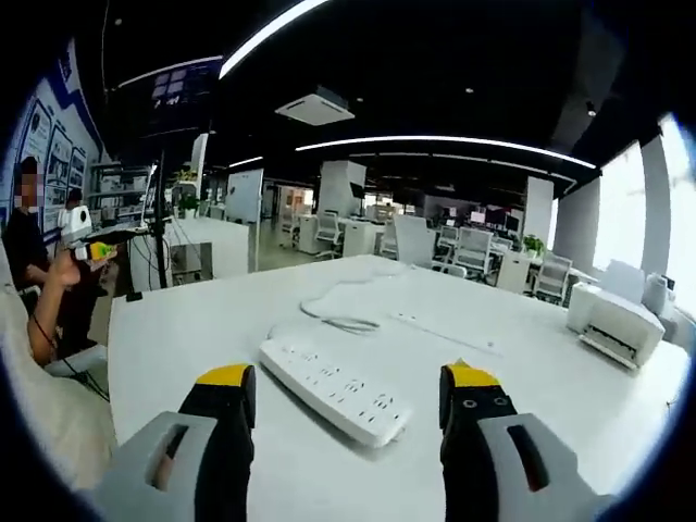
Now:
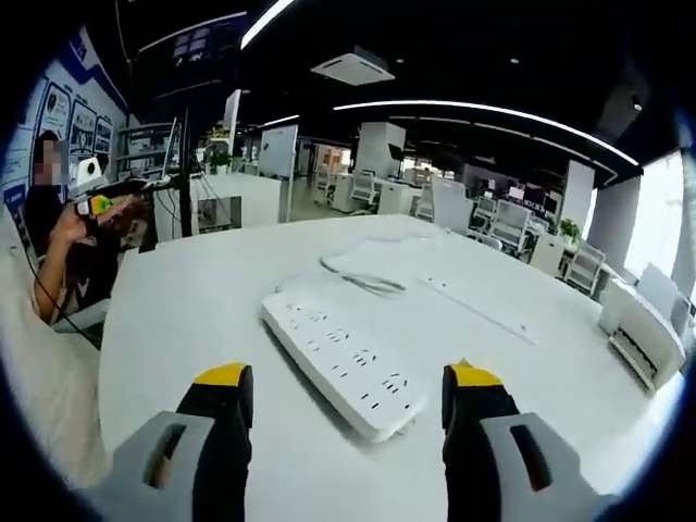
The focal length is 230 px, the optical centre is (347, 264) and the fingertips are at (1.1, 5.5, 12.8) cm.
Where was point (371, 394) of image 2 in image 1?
[367, 411]
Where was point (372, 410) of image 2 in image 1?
[369, 423]
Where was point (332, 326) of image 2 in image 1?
[323, 363]
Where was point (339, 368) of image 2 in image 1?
[336, 395]
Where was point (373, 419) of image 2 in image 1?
[371, 429]
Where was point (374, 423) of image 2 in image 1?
[373, 432]
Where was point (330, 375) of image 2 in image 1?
[329, 401]
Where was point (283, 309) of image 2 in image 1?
[279, 352]
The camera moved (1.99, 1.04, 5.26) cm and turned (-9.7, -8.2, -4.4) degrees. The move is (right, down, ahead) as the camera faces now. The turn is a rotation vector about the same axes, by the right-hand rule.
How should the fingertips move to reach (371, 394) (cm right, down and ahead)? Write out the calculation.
Same point in image 1: (367, 411)
Lens distortion: too large to triangulate
Depth by eye ≈ 17.0 cm
Right of the camera ≈ 2.0 cm
Down from the camera ≈ 10.8 cm
From the fingertips = (right, down, depth) − fingertips = (2.0, 10.8, 17.0) − (1.1, 5.5, 12.8) = (0.9, 5.3, 4.2) cm
Between the fingers? no
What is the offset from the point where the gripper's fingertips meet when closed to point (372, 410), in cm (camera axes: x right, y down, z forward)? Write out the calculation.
Same point in image 1: (369, 423)
Lens distortion: too large to triangulate
Depth by eye ≈ 15.4 cm
Right of the camera ≈ 2.0 cm
Down from the camera ≈ 11.5 cm
From the fingertips = (right, down, depth) − fingertips = (2.0, 11.5, 15.4) − (1.1, 5.5, 12.8) = (0.9, 6.0, 2.6) cm
Between the fingers? no
